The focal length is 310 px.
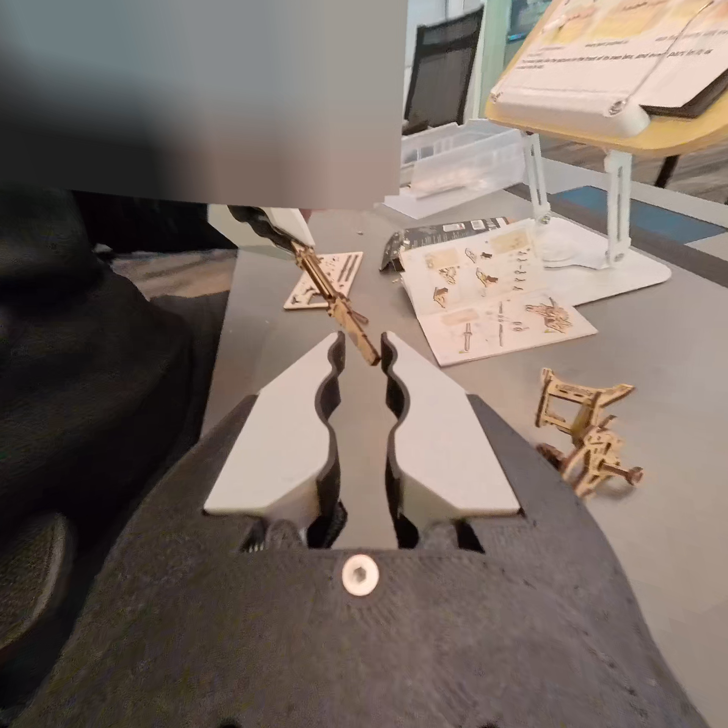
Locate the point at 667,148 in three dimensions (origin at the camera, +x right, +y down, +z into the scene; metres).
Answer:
(0.219, -0.156, 0.220)

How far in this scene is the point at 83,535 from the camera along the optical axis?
0.767 feet

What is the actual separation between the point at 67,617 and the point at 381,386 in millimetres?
308

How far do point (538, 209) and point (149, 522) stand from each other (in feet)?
1.844

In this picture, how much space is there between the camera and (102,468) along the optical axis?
0.224 m

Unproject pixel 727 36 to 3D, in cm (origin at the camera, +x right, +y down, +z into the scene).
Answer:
(24.6, -22.2, 20.7)

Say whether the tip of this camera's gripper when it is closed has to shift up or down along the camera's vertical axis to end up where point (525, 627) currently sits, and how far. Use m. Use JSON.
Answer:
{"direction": "down", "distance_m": 0.053}

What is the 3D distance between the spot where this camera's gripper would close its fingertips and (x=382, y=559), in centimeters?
11.2

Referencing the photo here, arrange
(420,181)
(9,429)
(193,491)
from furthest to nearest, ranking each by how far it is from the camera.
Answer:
(420,181) → (9,429) → (193,491)

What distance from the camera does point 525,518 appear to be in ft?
0.203

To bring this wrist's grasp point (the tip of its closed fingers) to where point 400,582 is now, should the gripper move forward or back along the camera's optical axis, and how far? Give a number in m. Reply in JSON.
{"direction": "back", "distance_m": 0.104}

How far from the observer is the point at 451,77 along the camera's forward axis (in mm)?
1404

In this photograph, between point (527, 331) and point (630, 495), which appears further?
point (527, 331)

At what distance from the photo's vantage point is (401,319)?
0.387 meters

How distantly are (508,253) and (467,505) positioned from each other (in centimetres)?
39.0

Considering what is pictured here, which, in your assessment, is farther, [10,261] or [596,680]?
[10,261]

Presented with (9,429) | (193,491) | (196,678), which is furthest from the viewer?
(9,429)

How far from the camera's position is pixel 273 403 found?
9.0cm

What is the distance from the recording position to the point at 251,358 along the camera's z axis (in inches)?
15.01

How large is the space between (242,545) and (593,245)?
1.755 feet

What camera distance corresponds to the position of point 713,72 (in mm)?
204

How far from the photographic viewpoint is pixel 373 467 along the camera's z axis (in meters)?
0.250

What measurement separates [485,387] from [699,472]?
0.148 meters

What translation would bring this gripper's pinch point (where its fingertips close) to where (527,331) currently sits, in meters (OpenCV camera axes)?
(0.176, -0.020, 0.176)

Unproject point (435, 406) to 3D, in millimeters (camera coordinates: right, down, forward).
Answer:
(21, 12, 90)

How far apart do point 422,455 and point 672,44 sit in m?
0.385

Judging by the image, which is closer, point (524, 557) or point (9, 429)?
point (524, 557)
